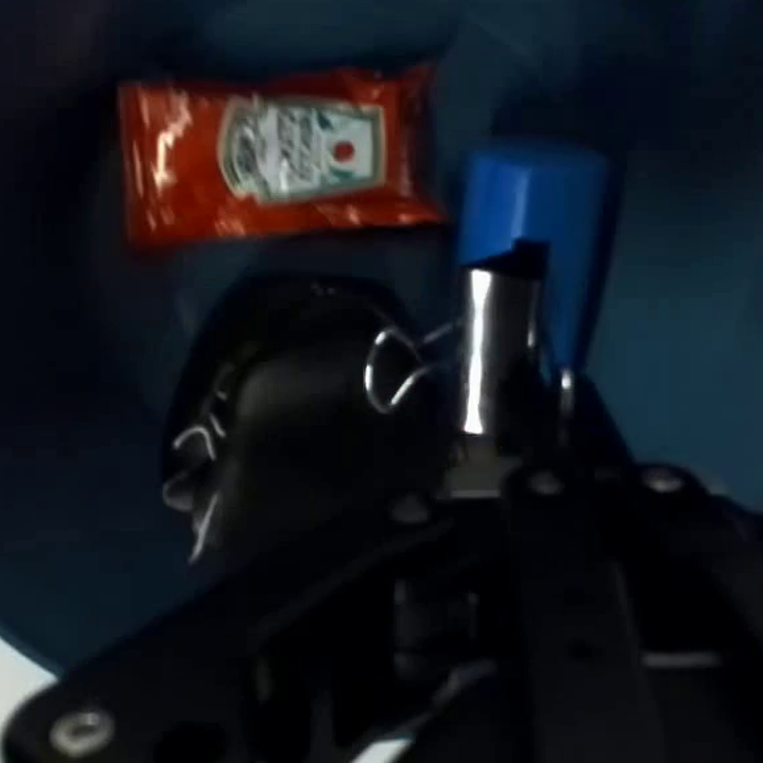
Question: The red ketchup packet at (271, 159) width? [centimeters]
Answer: 3.1 centimeters

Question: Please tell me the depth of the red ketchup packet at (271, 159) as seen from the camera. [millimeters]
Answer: 192 millimeters

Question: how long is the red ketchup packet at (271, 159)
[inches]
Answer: 2.3 inches

